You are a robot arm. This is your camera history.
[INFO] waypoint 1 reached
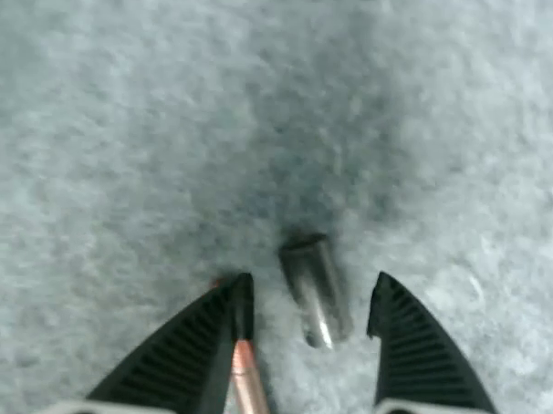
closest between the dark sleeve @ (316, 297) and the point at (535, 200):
dark sleeve @ (316, 297)
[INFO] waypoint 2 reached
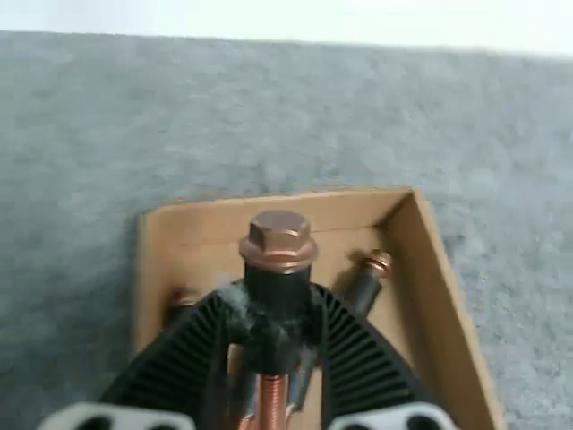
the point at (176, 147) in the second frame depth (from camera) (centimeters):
28.8
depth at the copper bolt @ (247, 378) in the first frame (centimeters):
13.4
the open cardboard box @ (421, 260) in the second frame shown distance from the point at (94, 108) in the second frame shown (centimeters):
25.4
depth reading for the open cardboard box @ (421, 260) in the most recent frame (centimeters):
23.0
